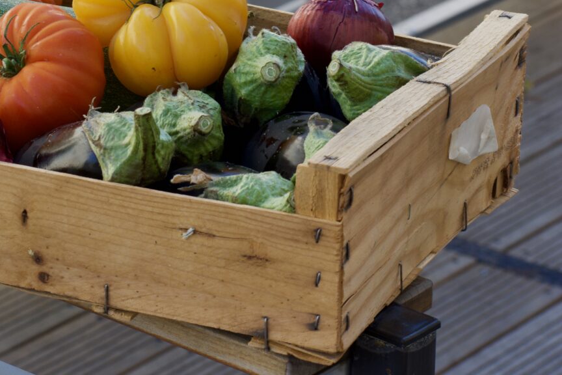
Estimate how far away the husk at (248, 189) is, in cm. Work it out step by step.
Opposite edges: (206, 183), (292, 198)
True size ~ 5.3 cm
Size in pixels = sqrt((292 - 206)**2 + (198 - 183)**2) = 87 px
Focal length ~ 3400 px
Distance from the camera = focal length * true size / size in pixels = 3400 * 5.3 / 87 = 207.1 cm
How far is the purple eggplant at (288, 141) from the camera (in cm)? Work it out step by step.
Opposite edges: (243, 163), (346, 123)
True size ~ 6.7 cm
Size in pixels = sqrt((346 - 243)**2 + (163 - 123)**2) = 110 px
Distance from the camera = focal length * true size / size in pixels = 3400 * 6.7 / 110 = 207.1 cm
